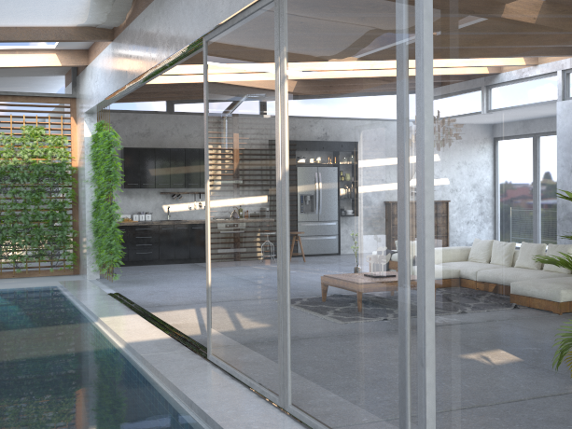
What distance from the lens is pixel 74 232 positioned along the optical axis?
1470 centimetres

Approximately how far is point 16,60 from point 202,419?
9.17m

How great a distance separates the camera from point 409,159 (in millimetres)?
3797

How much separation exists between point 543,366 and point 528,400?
176 millimetres

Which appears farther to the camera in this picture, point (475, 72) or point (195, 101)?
point (195, 101)

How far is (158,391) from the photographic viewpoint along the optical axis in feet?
20.7

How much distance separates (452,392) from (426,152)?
1.08 metres

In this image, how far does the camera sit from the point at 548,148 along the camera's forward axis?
9.79 feet

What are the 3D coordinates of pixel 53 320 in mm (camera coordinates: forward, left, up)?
(9973, 2702, -1238)

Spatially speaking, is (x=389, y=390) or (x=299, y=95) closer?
(x=389, y=390)

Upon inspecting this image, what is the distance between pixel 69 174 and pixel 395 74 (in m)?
11.5

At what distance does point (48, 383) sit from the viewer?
667cm

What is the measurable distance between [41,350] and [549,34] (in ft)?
21.0

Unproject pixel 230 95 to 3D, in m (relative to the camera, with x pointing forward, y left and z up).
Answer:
(6.37, 0.42, 0.91)

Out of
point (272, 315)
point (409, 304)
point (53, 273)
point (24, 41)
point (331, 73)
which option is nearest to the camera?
point (409, 304)

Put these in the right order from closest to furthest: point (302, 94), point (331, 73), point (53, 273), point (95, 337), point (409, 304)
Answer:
point (409, 304), point (331, 73), point (302, 94), point (95, 337), point (53, 273)

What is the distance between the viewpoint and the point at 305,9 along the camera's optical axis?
4936 mm

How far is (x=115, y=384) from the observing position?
21.6 feet

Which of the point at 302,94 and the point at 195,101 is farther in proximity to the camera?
the point at 195,101

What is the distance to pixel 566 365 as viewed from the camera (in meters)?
2.91

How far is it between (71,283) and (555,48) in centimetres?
1139

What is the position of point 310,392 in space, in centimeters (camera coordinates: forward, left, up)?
(499, -15, -107)

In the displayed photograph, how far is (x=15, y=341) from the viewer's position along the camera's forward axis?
859 centimetres
